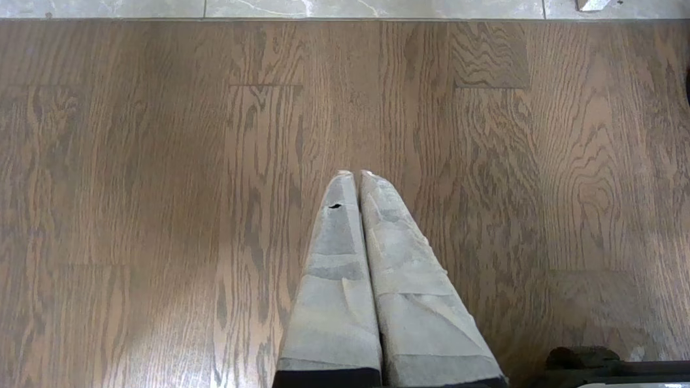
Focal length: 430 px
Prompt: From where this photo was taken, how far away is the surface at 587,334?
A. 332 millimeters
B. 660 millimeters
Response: B

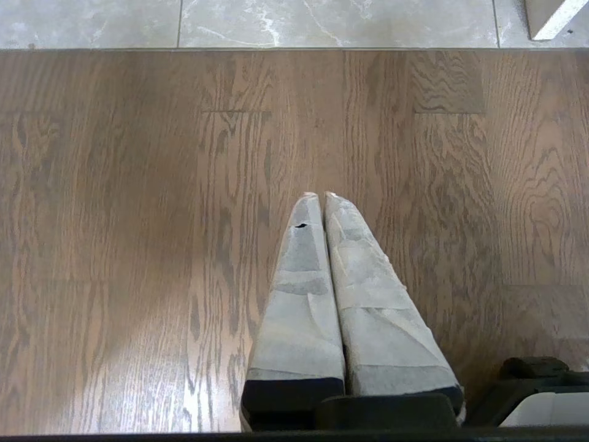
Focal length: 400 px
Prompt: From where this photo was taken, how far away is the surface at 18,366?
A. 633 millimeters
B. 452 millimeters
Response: A

